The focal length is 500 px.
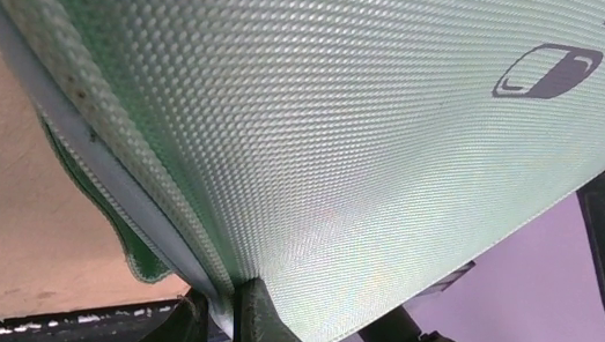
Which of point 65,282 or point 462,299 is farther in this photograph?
point 462,299

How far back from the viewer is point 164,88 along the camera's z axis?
80 mm

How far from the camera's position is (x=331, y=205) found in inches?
5.05

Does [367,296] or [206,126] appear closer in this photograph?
[206,126]

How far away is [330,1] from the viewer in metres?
0.085

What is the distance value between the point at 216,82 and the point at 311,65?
18 mm

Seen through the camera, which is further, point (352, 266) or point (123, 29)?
point (352, 266)

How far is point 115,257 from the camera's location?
0.243 metres

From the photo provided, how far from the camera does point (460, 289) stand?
0.844m

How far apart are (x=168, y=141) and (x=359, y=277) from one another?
0.366 ft

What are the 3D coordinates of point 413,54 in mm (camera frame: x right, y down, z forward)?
(22, -24, 106)

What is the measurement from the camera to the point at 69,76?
0.070m

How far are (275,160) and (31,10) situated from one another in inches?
2.09

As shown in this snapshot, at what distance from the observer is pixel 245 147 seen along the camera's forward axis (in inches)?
3.79

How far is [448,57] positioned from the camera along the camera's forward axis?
11.3 cm

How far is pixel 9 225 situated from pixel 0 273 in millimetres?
33

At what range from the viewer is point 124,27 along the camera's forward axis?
72 mm

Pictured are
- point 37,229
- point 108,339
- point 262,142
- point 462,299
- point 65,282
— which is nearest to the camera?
point 262,142

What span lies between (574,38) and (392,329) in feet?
1.574

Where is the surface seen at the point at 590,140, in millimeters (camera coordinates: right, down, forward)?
(109, -11, 200)

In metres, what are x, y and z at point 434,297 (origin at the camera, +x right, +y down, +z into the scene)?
(0.224, 0.218, 0.864)

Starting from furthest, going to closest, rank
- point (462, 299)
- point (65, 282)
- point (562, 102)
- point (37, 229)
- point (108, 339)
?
point (462, 299) > point (108, 339) > point (65, 282) > point (37, 229) > point (562, 102)

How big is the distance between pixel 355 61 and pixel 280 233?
48mm
